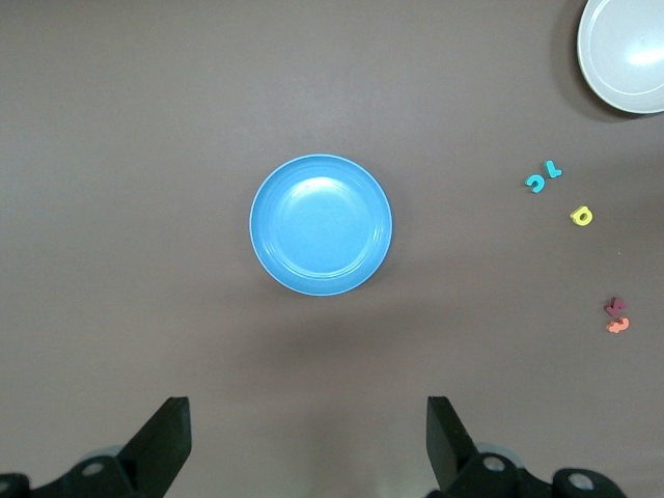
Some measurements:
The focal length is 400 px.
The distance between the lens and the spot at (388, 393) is 63.0 cm.
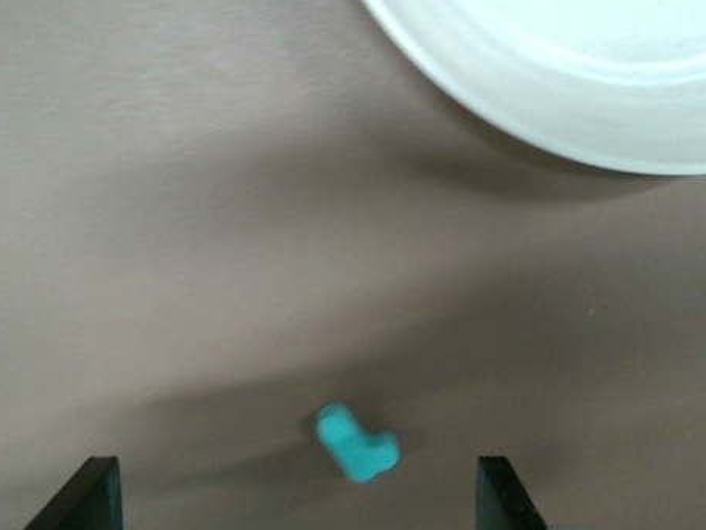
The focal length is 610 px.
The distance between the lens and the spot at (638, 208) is 18.4 cm.
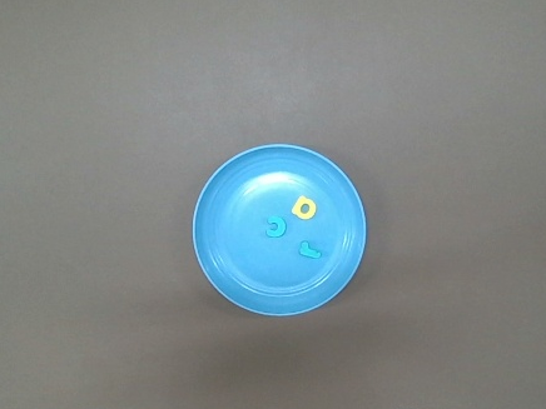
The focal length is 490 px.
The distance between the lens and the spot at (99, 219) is 57.7 cm.
